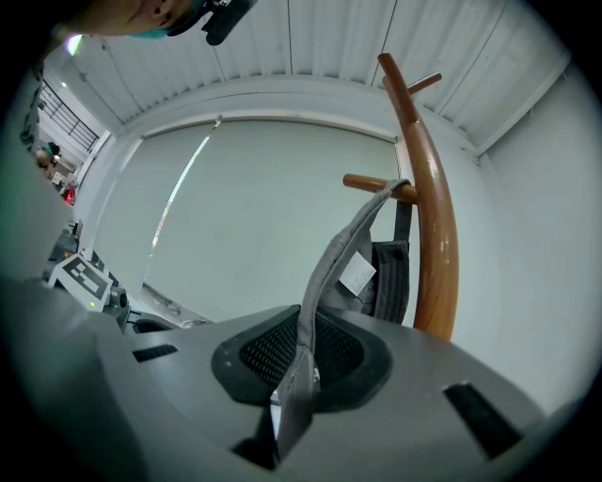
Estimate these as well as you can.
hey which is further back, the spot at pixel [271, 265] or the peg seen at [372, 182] The spot at pixel [271, 265] is the more distant one.
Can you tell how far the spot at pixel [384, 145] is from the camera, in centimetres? Somewhere near 103.0 centimetres.
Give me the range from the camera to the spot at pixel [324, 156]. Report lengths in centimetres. Close to 97.2 centimetres.
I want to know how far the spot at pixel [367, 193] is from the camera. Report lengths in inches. About 35.5 inches.
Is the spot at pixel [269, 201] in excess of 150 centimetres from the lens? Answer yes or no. no
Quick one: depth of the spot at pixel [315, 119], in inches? Close to 41.2 inches.
